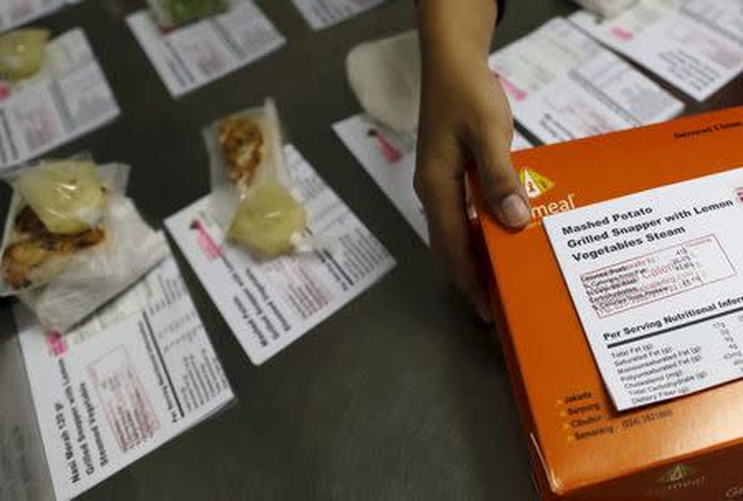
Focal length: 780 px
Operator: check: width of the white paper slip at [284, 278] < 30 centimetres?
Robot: Yep
